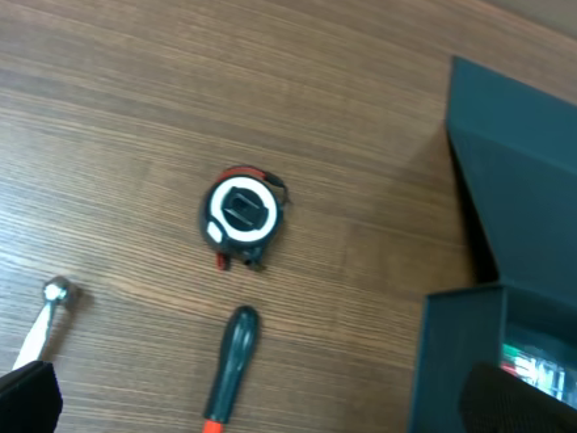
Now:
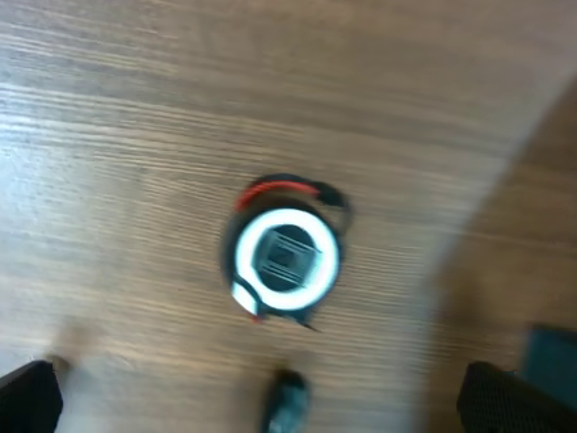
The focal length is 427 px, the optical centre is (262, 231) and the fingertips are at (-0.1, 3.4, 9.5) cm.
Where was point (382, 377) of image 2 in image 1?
[314, 325]
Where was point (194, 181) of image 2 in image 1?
[184, 173]
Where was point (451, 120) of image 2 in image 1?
[355, 151]
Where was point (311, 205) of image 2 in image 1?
[261, 180]
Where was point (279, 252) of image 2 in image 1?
[240, 203]
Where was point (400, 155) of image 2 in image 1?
[322, 170]
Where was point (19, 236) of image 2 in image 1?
[59, 196]
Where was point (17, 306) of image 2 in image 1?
[50, 243]
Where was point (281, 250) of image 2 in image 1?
[241, 202]
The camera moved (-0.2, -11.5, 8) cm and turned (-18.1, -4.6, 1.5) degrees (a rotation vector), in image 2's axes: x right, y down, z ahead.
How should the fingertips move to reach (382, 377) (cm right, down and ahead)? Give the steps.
Same point in image 1: (314, 325)
Lens distortion: small
Without the rotation = (314, 325) rotated by (18.1, 4.6, -1.5) degrees = (349, 187)
Shift in y = 187 - 377 = -190 px
Pixels from centre = 187 - 231 = -44 px
Depth = (focal length * move down - pixels from centre * move ahead) / shift = (427 * (-11.5) - (-44) * 8) / (-190) = (-4910.5 - (-352)) / (-190) = -4558.5 / (-190) = 24.0 cm
Right of the camera = (x - centre x) * depth / focal length = (382 - 262) * 24.0 / 427 = 6.7 cm
Down from the camera = (y - centre y) * depth / focal length = (377 - 231) * 24.0 / 427 = 8.2 cm
Offset = (right, down, depth) - fingertips = (6.7, 8.2, 24.0) - (-0.1, 3.4, 9.5) = (6.8, 4.8, 14.5) cm
Would the fingertips close on that exact spot? no
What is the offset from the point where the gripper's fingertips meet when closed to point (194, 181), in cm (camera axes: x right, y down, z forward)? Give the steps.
Same point in image 1: (184, 173)
Lens distortion: small
Without the rotation = (184, 173) rotated by (18.1, 4.6, -1.5) degrees = (210, 28)
Shift in y = 28 - 181 = -153 px
Pixels from centre = 28 - 231 = -203 px
Depth = (focal length * move down - pixels from centre * move ahead) / shift = (427 * (-11.5) - (-203) * 8) / (-153) = (-4910.5 - (-1624)) / (-153) = -3286.5 / (-153) = 21.5 cm
Right of the camera = (x - centre x) * depth / focal length = (194 - 262) * 21.5 / 427 = -3.4 cm
Down from the camera = (y - centre y) * depth / focal length = (181 - 231) * 21.5 / 427 = -2.5 cm
Offset = (right, down, depth) - fingertips = (-3.4, -2.5, 21.5) - (-0.1, 3.4, 9.5) = (-3.3, -5.9, 12.0) cm
Would the fingertips close on that exact spot? no
